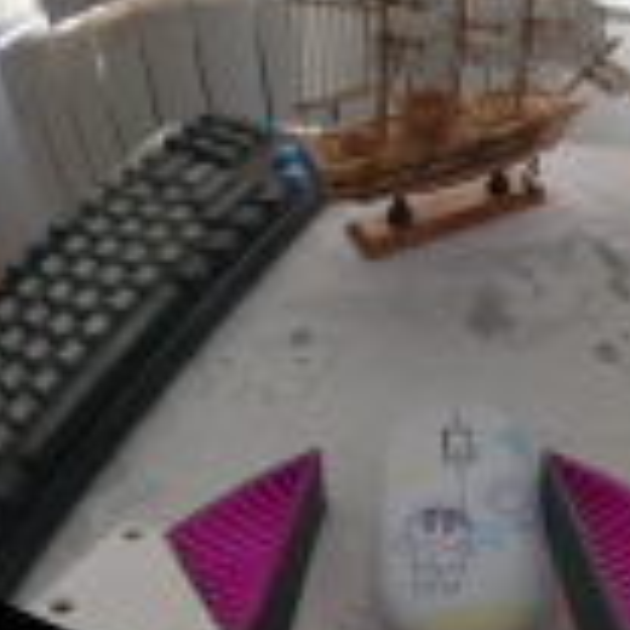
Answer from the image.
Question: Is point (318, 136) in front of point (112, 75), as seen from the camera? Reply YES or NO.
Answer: YES

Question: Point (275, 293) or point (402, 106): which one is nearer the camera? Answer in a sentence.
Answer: It's point (402, 106).

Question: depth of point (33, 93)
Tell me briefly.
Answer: Roughly 688 mm from the viewpoint.

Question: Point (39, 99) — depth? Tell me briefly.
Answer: About 693 mm from the camera.

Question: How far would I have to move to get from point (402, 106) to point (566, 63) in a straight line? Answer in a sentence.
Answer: It comes to 117 mm.

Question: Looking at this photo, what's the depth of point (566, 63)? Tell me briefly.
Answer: Maybe 270 mm.

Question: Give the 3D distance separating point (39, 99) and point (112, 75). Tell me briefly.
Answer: Approximately 169 mm.

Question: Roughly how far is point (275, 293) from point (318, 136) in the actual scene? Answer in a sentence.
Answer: They're about 89 mm apart.

